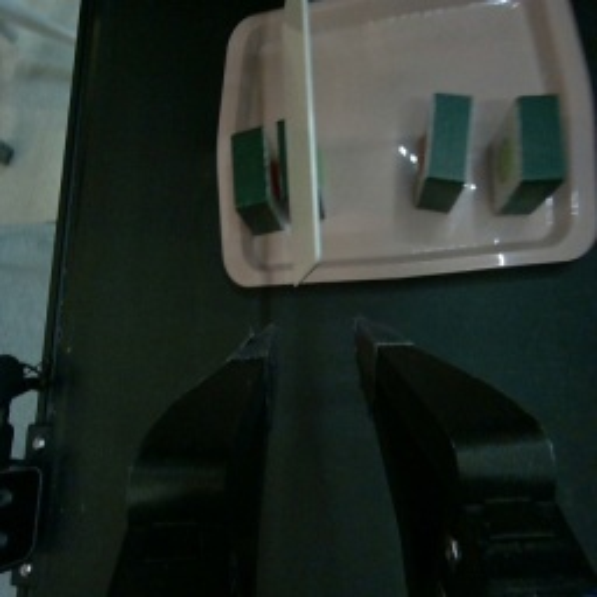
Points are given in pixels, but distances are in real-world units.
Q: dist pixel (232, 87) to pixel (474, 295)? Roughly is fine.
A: Around 202mm
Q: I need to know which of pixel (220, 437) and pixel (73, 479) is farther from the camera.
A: Pixel (73, 479)
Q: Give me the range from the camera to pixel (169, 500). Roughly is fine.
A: Around 71mm
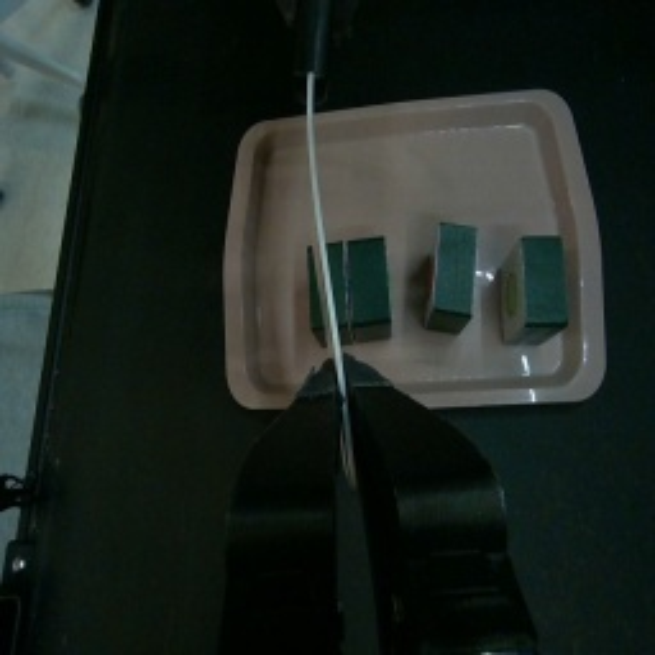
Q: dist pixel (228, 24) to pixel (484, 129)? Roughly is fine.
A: Around 223mm
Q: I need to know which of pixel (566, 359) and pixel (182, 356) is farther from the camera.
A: Pixel (182, 356)
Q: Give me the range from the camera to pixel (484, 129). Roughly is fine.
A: Around 286mm
